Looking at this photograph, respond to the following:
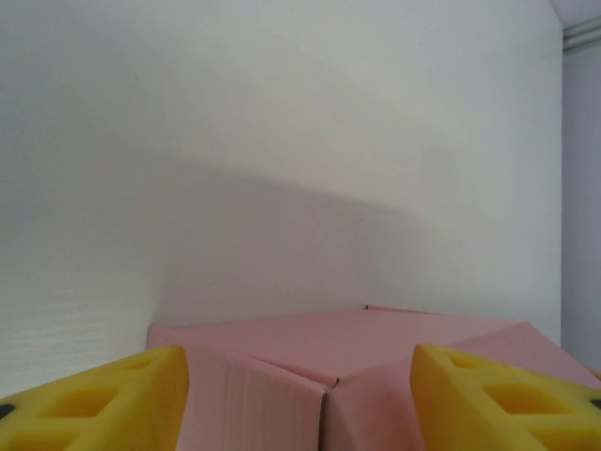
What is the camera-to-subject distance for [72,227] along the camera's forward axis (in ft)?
0.452

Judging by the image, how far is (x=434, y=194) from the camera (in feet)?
1.053

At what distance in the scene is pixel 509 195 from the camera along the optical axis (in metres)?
0.444

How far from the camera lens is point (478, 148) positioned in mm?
388

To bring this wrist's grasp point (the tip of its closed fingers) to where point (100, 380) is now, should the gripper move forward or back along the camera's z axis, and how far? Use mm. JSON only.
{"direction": "back", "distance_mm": 21}

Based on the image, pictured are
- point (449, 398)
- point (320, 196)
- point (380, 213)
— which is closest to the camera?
point (449, 398)

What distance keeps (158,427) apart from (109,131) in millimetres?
117

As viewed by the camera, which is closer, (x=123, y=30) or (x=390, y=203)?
(x=123, y=30)

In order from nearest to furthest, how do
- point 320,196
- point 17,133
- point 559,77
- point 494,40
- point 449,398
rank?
point 449,398 < point 17,133 < point 320,196 < point 494,40 < point 559,77

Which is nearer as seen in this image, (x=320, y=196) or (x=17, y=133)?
(x=17, y=133)

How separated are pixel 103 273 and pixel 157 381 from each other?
8.5cm

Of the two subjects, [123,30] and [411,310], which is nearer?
[123,30]

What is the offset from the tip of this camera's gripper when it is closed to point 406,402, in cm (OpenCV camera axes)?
(2.7, 1.2, 0.3)

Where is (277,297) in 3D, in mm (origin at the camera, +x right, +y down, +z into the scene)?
(-11, 39, 202)

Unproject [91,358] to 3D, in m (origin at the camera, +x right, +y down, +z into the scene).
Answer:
(-0.079, 0.051, 0.140)

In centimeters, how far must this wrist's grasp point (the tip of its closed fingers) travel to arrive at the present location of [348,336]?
5.7

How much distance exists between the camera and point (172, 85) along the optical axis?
166 millimetres

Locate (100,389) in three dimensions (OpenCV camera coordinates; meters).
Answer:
(-0.038, 0.032, 0.071)

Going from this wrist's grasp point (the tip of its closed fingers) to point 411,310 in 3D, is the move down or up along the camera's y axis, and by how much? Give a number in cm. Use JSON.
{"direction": "down", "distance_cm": 3.2}

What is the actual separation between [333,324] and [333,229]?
2.83 inches

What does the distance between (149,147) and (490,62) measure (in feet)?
1.359

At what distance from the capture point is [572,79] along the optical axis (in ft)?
2.134

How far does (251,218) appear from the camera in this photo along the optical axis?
19.2 centimetres

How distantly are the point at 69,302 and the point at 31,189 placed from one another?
43 millimetres

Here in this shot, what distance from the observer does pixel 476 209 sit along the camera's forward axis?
1.247 ft

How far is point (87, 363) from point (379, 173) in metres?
0.211

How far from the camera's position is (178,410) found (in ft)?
0.290
